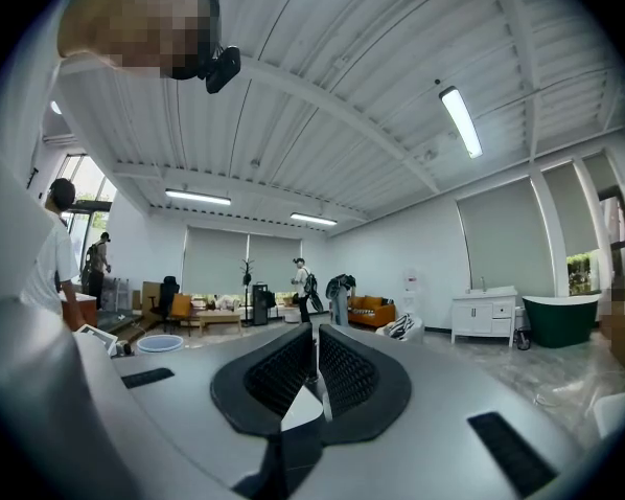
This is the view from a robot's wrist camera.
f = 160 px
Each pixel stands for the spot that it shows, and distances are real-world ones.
distance from pixel (323,319) to pixel (386,153) is roughly 406 centimetres
Along the camera's viewing axis, pixel (323,319) is 416 centimetres out.
Between pixel (385,181) and pixel (303,225), the one that comes first in depth is pixel (385,181).
Taking depth into account, pixel (416,174) and pixel (384,112) are 116 centimetres apart.
Straight-line distance, pixel (385,181) to pixel (241,132): 242 centimetres.
The scene depth at pixel (384,112) is 129 centimetres.
Looking at pixel (416,174) and pixel (241,132), the camera sits closer to pixel (241,132).
